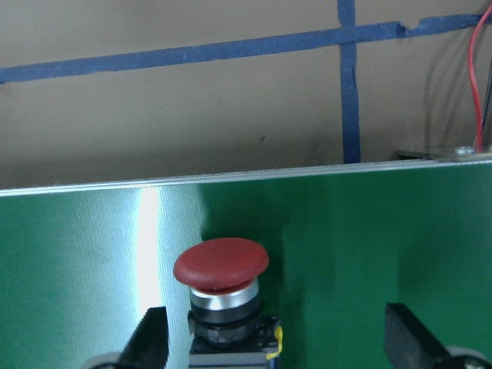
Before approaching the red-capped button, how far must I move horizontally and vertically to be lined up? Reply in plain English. Move 0.023 m left and 0.028 m up to align with the red-capped button.
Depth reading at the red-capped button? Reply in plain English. About 0.141 m from the camera.
